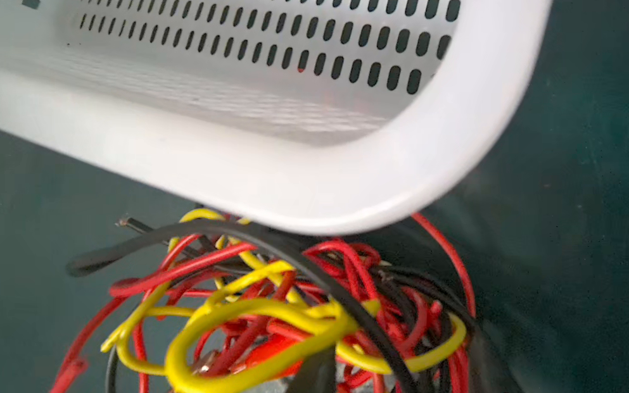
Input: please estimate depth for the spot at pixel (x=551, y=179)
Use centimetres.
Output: 14.9 cm
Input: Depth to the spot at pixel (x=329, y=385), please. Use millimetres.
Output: 95 mm
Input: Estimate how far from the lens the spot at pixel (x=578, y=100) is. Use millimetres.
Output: 145 mm
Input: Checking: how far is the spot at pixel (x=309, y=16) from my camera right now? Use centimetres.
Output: 19.9 cm
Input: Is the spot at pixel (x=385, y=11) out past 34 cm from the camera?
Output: nope
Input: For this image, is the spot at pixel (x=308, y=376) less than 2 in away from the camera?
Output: nope
